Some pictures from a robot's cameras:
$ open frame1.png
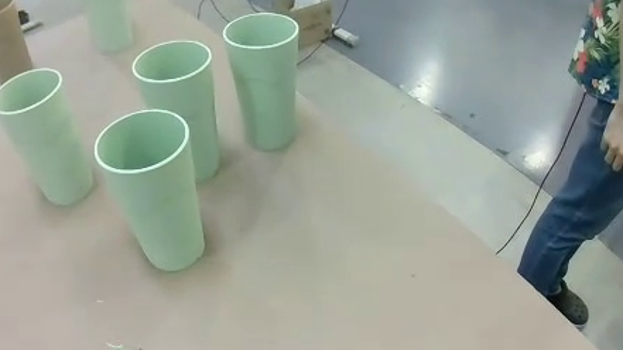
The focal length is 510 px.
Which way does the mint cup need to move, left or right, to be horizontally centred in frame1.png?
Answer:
Right
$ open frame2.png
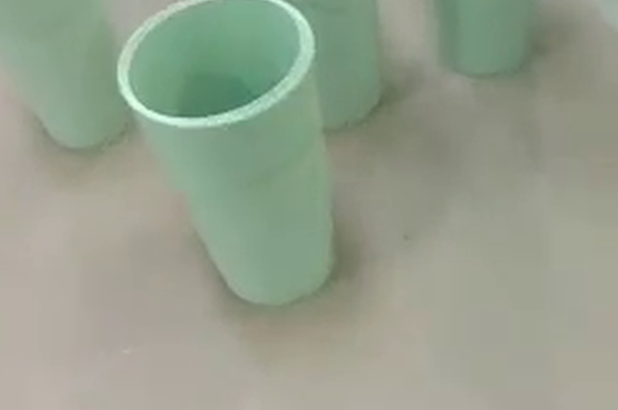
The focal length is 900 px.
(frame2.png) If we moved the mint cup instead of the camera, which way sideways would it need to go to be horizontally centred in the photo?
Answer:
Right
